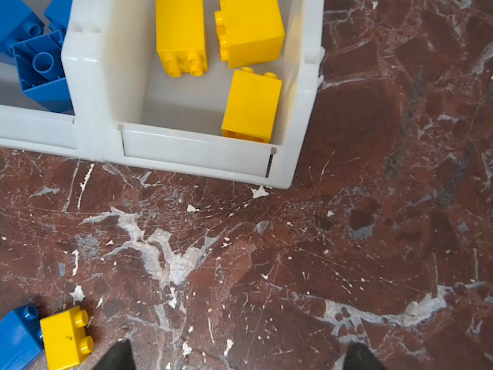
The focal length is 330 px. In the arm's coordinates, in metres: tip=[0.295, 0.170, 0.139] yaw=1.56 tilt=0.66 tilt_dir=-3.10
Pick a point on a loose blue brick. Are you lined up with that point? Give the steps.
Loose blue brick: at (5, 351)
Going straight down, the gripper lands at: (238, 289)
Offset right in the image ~ -0.147 m
Offset up in the image ~ -0.031 m
Image right, in the arm's axes = (cos(yaw), sin(yaw)) = (cos(1.56), sin(1.56)) = (0.011, 1.000)
Image up, in the arm's axes = (-sin(yaw), cos(yaw)) = (-1.000, 0.011)
Move = offset right * image right + offset up * image up = -0.147 * (0.011, 1.000) + (-0.031) * (-1.000, 0.011) = (0.029, -0.147) m
Goal = tip + move = (0.295, 0.170) + (0.029, -0.147) = (0.324, 0.023) m
Distance to move = sqrt(0.029**2 + (-0.147)**2) = 0.150 m
Lined up (within 0.02 m)? 0.150 >= 0.02, so no
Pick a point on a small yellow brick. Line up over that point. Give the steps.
Small yellow brick: at (67, 339)
Going straight down, the gripper lands at: (238, 289)
Offset right in the image ~ -0.108 m
Offset up in the image ~ -0.024 m
Image right, in the arm's axes = (cos(yaw), sin(yaw)) = (cos(1.56), sin(1.56)) = (0.011, 1.000)
Image up, in the arm's axes = (-sin(yaw), cos(yaw)) = (-1.000, 0.011)
Move = offset right * image right + offset up * image up = -0.108 * (0.011, 1.000) + (-0.024) * (-1.000, 0.011) = (0.023, -0.108) m
Goal = tip + move = (0.295, 0.170) + (0.023, -0.108) = (0.318, 0.062) m
Distance to move = sqrt(0.023**2 + (-0.108)**2) = 0.110 m
Lined up already (within 0.02 m)? 0.110 >= 0.02, so no
